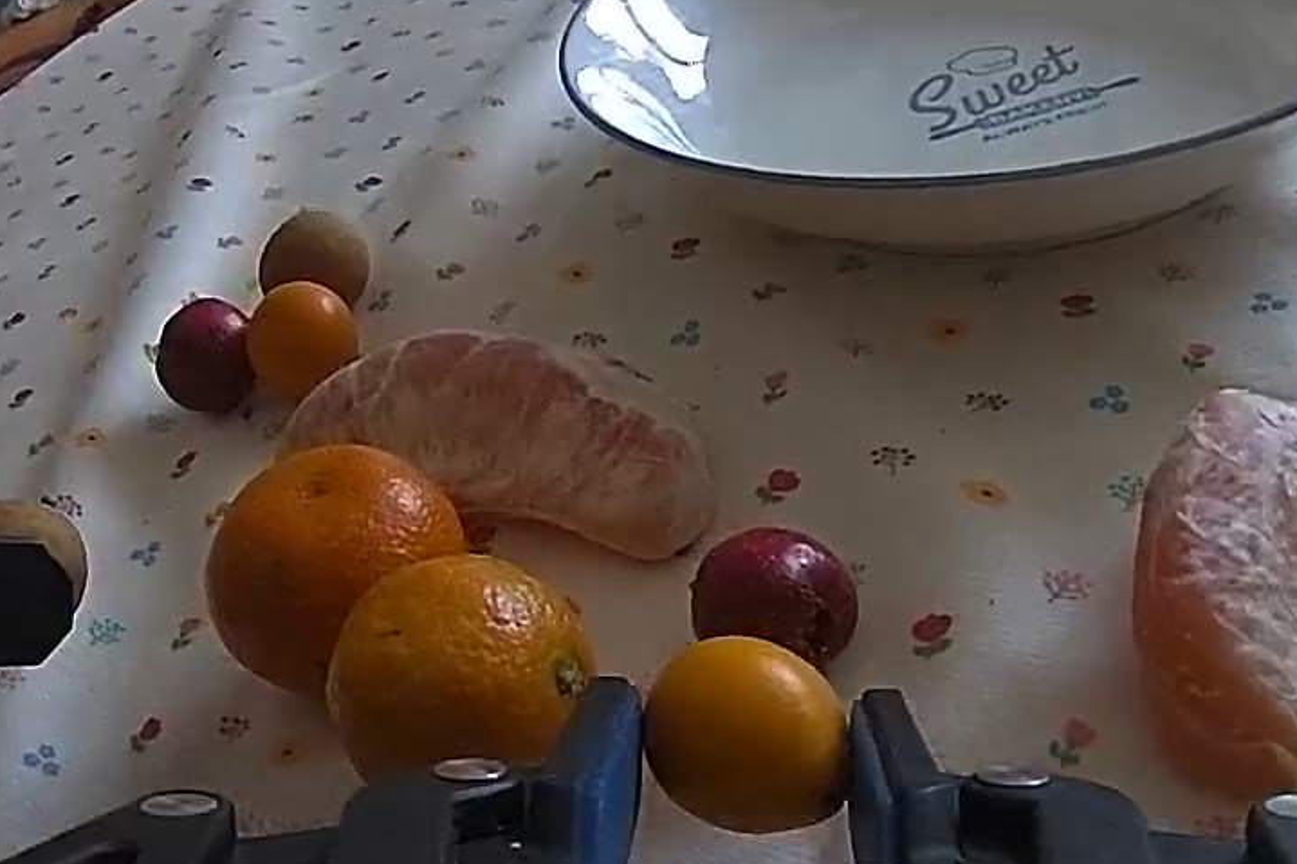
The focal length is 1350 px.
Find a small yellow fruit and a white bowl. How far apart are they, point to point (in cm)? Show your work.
Small yellow fruit: pixel (738, 716), depth ≈ 13.0 cm
White bowl: pixel (1009, 42), depth ≈ 34.7 cm
Offset across the image ≈ 14.3 cm
Depth offset = 34.7 - 13.0 = 21.7 cm
Total distance = √(offset across the image² + depth offset²) = √(14.3² + 21.7²) = 26.0 cm
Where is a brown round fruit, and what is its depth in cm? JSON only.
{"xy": [309, 246], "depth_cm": 31.0}
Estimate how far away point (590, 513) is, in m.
0.231
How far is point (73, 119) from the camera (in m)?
0.493
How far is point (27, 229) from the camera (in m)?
0.415
